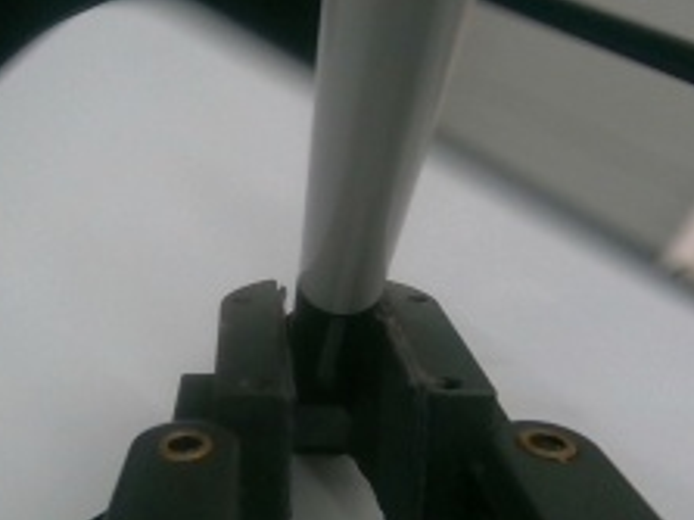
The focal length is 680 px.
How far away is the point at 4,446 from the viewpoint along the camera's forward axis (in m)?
0.125

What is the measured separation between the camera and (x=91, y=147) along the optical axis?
0.159 metres

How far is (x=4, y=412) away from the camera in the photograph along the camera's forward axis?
5.07 inches

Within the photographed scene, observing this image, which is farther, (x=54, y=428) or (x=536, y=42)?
(x=536, y=42)

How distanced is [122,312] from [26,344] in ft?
0.075

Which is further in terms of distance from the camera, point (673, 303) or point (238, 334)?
point (673, 303)

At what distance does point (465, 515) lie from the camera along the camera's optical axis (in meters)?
0.074

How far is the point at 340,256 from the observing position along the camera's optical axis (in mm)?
81

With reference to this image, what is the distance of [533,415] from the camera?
11.1 cm

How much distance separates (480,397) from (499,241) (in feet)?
0.192

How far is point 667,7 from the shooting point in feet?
4.494

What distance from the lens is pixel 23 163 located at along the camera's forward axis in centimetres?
16.1

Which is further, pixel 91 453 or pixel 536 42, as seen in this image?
pixel 536 42

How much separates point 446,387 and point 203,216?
0.082 metres

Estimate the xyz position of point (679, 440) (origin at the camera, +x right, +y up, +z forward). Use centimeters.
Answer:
(4.9, -2.7, 10.5)

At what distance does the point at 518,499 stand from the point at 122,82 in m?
0.143

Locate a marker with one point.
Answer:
(381,116)

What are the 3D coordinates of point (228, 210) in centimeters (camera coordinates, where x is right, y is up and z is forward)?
(-2.5, 1.0, 14.2)
